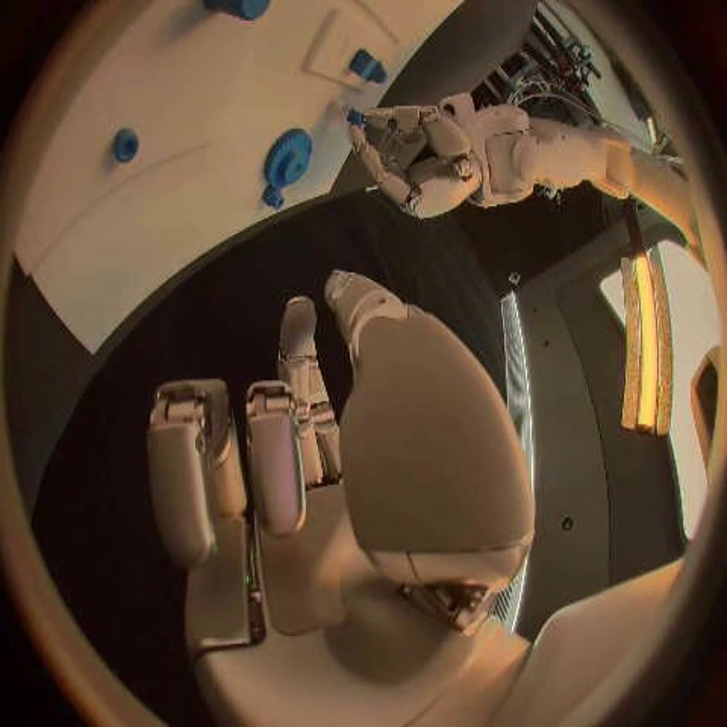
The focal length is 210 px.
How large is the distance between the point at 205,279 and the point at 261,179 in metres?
0.11

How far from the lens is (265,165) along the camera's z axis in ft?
0.52

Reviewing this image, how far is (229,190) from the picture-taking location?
0.15 metres

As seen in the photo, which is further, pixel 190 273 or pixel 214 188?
pixel 190 273

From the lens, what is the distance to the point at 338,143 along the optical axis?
229 millimetres

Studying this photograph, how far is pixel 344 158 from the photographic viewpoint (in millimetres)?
281

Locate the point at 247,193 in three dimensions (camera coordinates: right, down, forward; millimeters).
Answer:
(-118, -144, 171)

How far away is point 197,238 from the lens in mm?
151

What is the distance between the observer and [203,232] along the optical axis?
0.15 meters

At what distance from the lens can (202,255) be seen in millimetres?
174

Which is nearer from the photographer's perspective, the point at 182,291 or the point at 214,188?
the point at 214,188

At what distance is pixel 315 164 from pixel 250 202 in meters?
0.11

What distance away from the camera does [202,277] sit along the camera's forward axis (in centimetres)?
19.3

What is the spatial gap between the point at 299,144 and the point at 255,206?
3.12 inches

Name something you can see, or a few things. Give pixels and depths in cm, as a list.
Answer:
- gear (285,156): 16.1 cm

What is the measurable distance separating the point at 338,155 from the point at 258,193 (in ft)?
0.50

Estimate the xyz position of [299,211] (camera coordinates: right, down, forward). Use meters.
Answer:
(-0.103, -0.210, 0.313)
